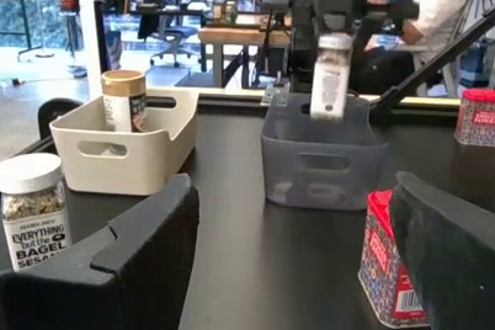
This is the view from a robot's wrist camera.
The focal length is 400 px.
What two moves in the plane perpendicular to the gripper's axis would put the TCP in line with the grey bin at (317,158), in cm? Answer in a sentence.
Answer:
It's 6.0 cm right and 14.0 cm down in the gripper's frame.
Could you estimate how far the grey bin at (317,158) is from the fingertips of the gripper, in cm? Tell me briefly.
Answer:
About 36.4 cm.
